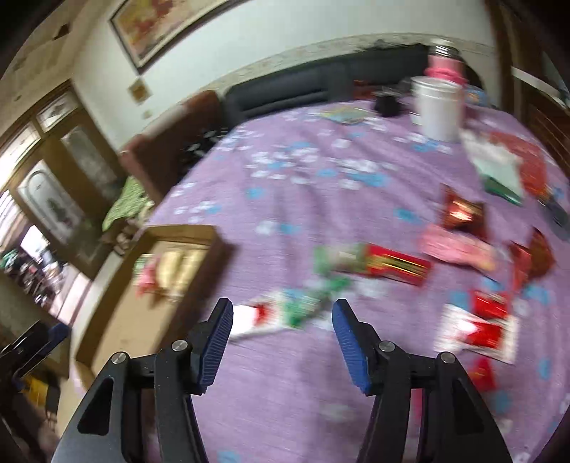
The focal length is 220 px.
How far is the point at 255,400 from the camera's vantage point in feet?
0.503

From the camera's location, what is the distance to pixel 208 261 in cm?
24.8

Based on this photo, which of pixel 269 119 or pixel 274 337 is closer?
pixel 274 337

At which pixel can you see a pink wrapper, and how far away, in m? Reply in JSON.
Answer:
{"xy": [456, 245], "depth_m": 0.154}

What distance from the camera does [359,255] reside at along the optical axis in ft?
0.635

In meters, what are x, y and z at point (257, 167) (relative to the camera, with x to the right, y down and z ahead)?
(-0.047, -0.151, 0.403)

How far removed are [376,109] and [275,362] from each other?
0.515 metres

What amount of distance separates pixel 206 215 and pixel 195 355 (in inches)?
12.62

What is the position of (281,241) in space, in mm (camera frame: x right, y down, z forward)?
(0, -5, 257)

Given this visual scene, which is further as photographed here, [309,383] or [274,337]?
[274,337]

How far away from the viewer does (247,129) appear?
0.604 m

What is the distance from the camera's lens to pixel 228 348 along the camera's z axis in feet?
0.640

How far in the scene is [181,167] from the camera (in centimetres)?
128.8

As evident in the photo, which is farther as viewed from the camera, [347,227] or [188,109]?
[188,109]

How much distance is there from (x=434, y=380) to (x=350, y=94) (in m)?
1.390

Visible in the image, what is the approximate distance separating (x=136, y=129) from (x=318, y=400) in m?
3.069

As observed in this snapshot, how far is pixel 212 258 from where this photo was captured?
254 millimetres

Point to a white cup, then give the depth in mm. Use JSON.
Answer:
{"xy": [440, 107], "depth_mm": 225}

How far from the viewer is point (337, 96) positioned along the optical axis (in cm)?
106.1
